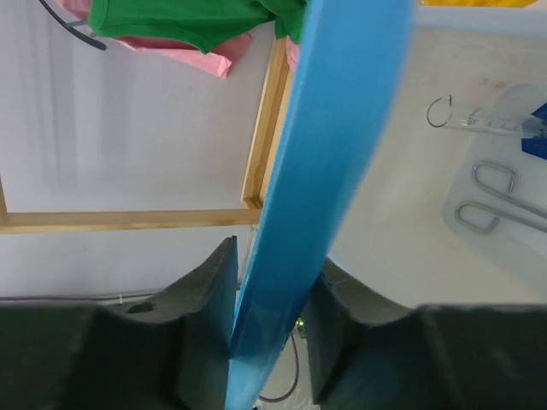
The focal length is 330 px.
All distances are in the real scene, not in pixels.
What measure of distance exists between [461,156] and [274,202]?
1.278 feet

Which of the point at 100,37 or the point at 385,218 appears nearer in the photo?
the point at 385,218

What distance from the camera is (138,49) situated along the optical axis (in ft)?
2.02

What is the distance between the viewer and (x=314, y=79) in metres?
0.07

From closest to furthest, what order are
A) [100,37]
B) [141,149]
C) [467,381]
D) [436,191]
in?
1. [467,381]
2. [436,191]
3. [100,37]
4. [141,149]

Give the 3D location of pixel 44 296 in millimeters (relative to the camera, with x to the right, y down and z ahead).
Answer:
(-590, 235, 853)

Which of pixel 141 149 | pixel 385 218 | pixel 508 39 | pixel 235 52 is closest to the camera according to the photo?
pixel 508 39

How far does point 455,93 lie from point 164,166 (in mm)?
637

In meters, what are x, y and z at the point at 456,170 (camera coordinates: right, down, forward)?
(0.221, -0.043, 0.400)

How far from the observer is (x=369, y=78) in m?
0.07

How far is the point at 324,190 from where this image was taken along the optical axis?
0.08 metres

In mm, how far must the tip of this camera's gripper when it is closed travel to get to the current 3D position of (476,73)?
290

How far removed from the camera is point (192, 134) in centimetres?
77.6

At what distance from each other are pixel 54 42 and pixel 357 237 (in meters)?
0.63

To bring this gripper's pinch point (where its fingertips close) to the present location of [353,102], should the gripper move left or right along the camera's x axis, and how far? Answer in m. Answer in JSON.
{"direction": "right", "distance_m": 0.018}

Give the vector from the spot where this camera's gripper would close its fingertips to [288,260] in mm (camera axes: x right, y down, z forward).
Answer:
(6, -2, -60)

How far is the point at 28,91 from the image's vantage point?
60.9 centimetres

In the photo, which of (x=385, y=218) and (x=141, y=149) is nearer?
(x=385, y=218)

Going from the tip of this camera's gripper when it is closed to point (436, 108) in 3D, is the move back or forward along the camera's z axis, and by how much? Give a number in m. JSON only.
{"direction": "forward", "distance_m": 0.085}

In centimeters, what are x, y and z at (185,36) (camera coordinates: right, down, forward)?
(-16.1, -30.9, 60.3)

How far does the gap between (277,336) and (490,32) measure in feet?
0.70

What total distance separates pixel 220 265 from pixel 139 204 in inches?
30.33

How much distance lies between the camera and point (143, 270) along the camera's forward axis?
3.034 ft

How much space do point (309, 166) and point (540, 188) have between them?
1.153ft

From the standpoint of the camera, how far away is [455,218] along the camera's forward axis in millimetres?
402

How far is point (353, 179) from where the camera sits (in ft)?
0.26

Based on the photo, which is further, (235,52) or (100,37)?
(235,52)
